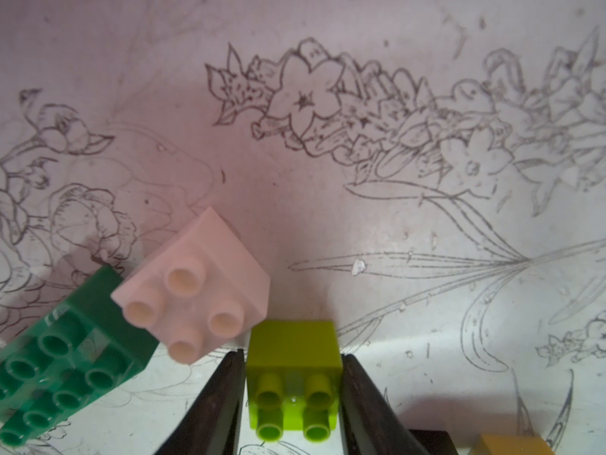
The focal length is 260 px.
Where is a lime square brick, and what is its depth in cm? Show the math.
Location: (294, 357)
Endpoints: (247, 380), (341, 381)
Size in pixels = √((341 - 247)² + (381 - 380)²) = 94 px
True size ≈ 3.1 cm
Depth = focal length × true size / size in pixels = 260 × 3.1 / 94 = 8.6 cm
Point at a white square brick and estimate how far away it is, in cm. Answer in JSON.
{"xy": [194, 294], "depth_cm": 6.7}
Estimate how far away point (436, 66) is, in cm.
6.8
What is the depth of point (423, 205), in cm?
8.2
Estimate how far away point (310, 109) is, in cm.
7.1
